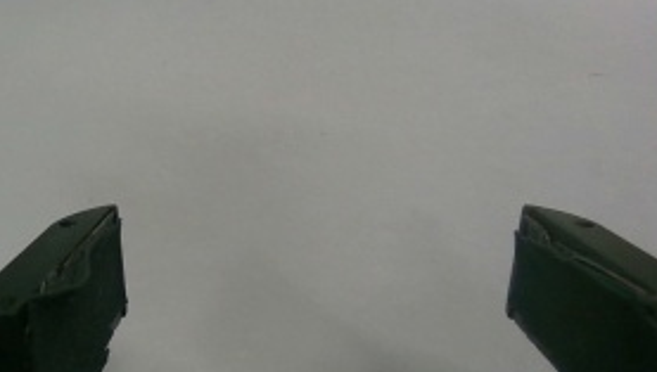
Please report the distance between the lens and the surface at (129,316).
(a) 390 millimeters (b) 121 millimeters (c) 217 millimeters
b
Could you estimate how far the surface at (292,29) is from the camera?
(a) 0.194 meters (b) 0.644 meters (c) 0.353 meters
a
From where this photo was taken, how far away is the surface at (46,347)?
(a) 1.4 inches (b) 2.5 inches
b
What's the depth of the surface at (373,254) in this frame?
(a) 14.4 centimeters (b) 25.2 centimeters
a
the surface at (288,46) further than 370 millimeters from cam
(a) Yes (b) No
b
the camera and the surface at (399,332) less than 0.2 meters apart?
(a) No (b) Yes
b
